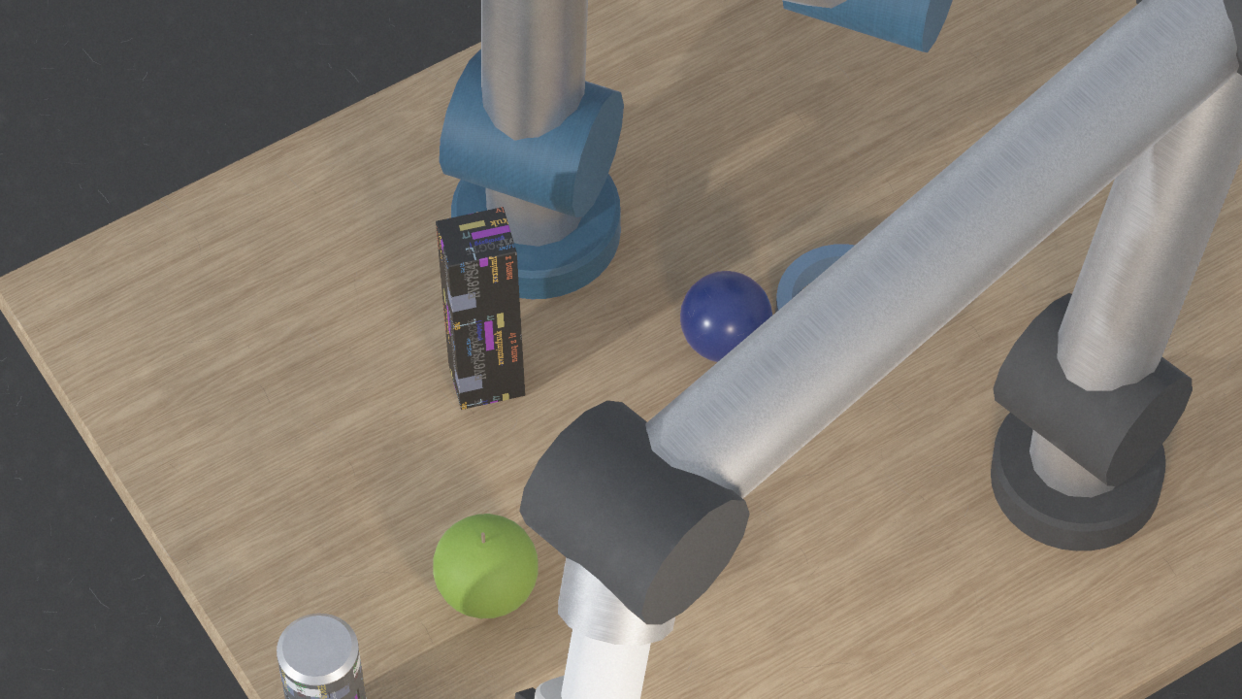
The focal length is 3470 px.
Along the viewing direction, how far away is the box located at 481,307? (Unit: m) approximately 2.40 m
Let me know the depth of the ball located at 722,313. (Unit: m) approximately 2.48 m
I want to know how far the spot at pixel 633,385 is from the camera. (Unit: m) approximately 2.52 m
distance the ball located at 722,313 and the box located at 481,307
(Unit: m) approximately 0.18 m
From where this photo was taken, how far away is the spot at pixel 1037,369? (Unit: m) approximately 2.34 m
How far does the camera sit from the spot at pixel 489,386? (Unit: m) approximately 2.49 m
